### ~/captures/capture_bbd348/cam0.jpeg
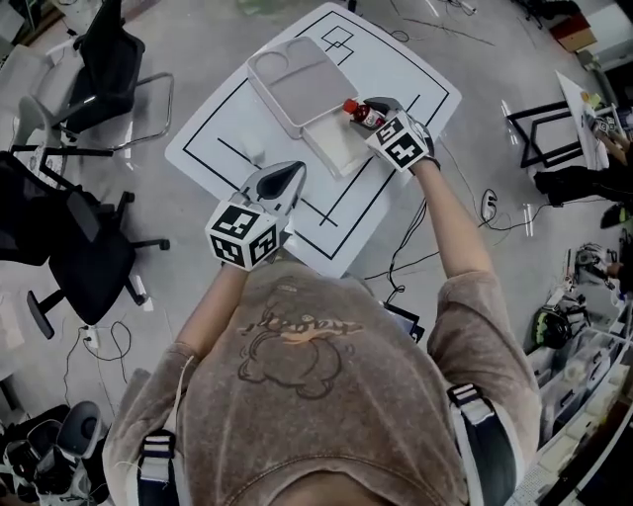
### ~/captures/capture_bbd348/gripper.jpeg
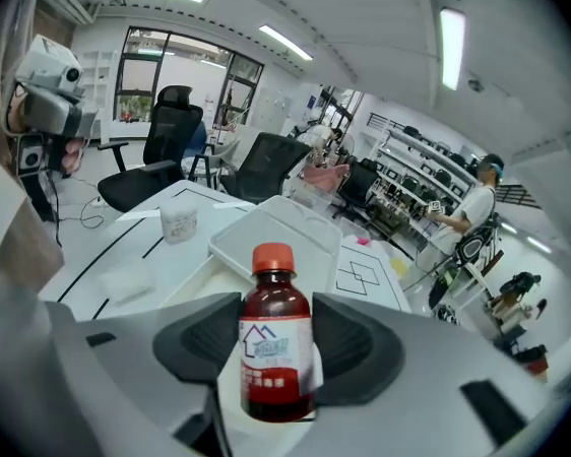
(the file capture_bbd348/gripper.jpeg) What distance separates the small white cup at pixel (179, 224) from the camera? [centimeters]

24.8

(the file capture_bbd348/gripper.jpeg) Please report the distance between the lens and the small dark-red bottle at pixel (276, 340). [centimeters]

7.9

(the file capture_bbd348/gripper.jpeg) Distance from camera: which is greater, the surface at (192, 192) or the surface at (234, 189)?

surface at (234, 189)

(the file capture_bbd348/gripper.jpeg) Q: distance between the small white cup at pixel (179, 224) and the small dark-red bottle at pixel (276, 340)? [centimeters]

26.5

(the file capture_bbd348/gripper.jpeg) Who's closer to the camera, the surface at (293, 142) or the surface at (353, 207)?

surface at (293, 142)

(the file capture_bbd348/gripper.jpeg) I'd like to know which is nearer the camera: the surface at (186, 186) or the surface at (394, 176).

surface at (186, 186)

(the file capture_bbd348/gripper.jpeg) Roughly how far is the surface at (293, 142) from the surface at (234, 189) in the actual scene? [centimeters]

58.8

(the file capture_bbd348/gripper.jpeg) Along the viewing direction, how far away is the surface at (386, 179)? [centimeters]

255.1

